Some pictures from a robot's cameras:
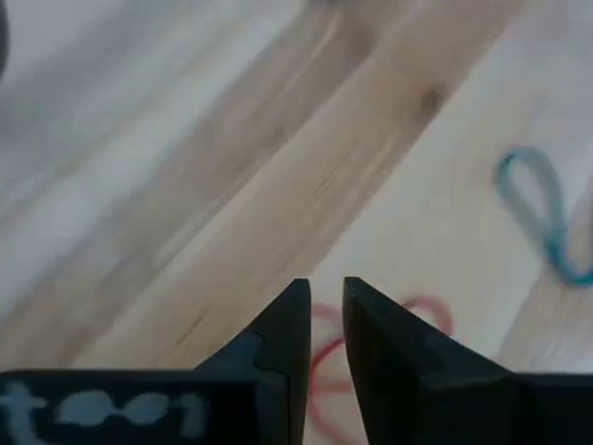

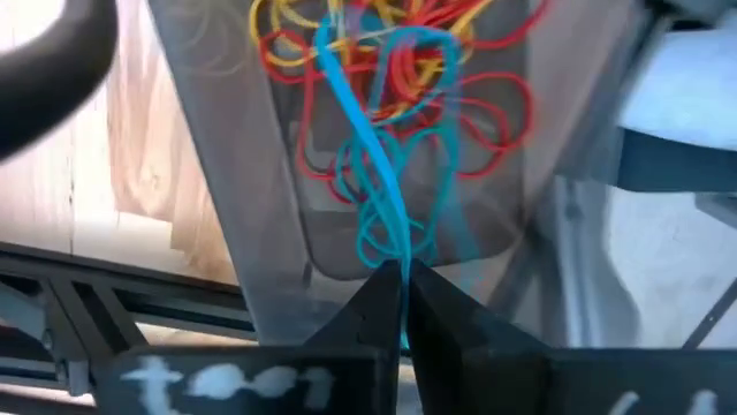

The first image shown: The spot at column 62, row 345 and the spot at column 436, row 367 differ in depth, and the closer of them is the spot at column 436, row 367.
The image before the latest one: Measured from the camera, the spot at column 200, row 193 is 15.7 centimetres away.
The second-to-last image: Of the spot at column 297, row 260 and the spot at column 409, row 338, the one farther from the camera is the spot at column 297, row 260.
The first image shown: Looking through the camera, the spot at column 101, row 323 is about 13.8 centimetres away.
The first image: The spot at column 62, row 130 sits 14.7 centimetres from the camera.
